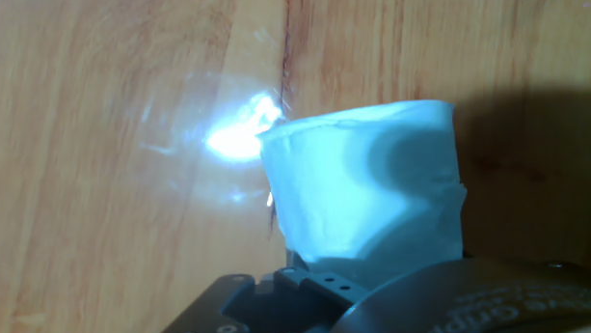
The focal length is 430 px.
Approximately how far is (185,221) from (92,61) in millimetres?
125

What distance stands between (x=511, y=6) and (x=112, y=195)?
0.299m

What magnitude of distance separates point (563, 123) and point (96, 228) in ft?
1.073

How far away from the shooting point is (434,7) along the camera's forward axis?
29.3cm

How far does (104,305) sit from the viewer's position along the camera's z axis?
0.306 metres

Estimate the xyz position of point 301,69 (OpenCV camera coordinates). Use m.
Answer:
(0.004, -0.066, 0.296)

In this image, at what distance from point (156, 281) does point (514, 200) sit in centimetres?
25.3

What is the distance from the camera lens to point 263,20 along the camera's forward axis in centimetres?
29.5

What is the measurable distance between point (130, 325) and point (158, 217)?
0.078 m

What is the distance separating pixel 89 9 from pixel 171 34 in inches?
2.26

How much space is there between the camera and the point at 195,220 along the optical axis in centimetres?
30.3

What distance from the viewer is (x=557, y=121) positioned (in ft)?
0.967

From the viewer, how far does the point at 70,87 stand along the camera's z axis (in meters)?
0.300

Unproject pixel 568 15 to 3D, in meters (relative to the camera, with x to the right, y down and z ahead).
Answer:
(0.184, -0.101, 0.291)

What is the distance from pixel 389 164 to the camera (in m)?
0.197

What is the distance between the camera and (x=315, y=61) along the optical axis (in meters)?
0.296

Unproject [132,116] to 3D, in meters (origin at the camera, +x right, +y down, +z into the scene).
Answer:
(-0.111, -0.034, 0.300)

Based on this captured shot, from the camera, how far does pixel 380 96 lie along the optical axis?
29.6 cm
